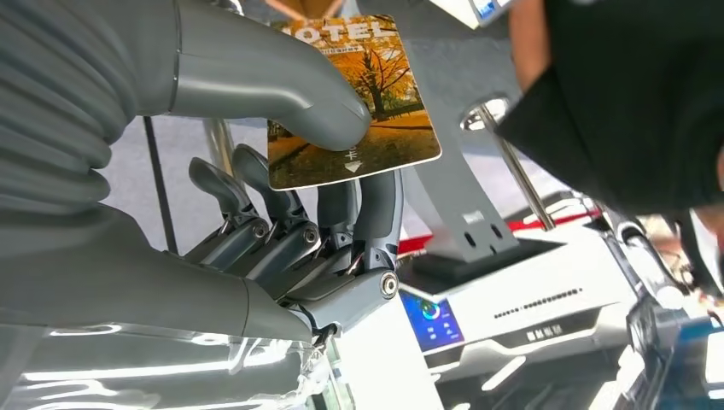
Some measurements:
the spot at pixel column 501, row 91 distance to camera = 2.43 m
